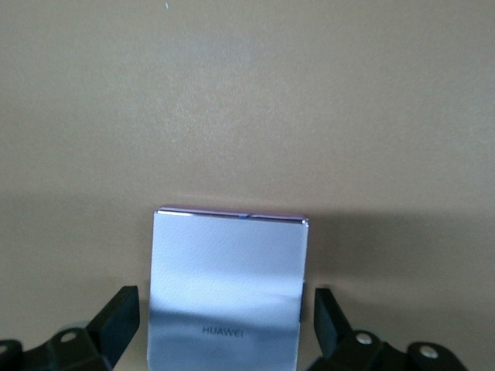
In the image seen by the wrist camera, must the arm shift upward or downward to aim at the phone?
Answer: up
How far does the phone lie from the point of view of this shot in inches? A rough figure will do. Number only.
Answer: 5
